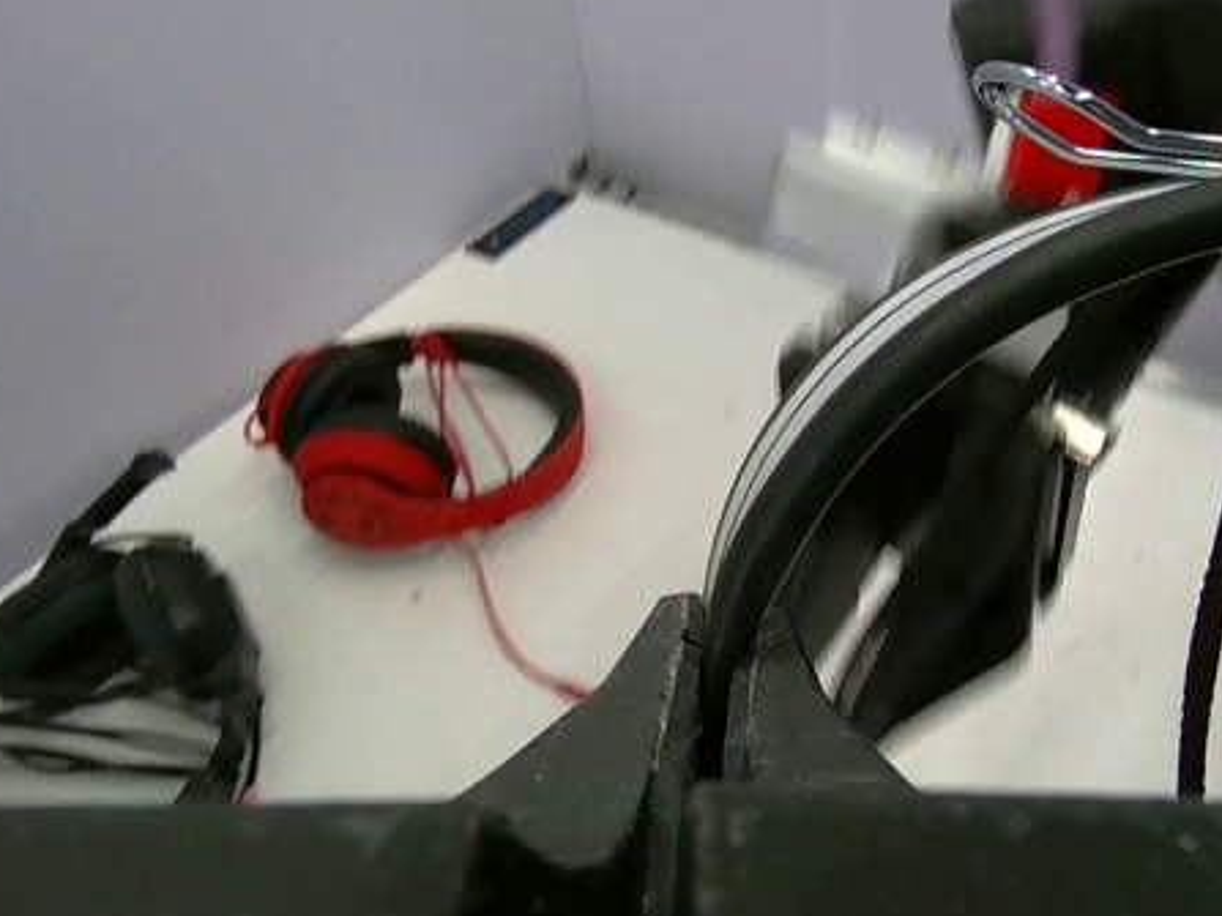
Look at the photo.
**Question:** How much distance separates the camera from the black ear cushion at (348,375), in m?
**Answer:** approx. 0.635 m

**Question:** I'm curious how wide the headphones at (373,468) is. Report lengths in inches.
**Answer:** approx. 6.8 in

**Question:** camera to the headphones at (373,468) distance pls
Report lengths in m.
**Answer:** approx. 0.591 m

